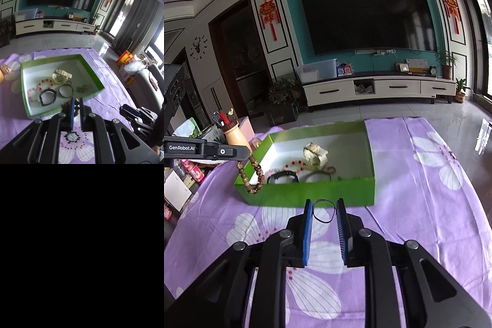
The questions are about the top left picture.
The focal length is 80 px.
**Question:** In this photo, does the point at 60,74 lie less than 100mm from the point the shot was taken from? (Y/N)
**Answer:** N

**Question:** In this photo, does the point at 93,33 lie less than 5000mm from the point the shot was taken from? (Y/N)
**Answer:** Y

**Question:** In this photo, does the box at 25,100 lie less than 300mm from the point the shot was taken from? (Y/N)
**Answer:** Y

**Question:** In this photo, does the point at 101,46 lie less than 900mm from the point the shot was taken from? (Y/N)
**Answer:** N

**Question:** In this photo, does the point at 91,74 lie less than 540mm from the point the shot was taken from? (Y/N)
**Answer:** Y

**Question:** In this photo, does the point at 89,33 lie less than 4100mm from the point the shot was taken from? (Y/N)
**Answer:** Y

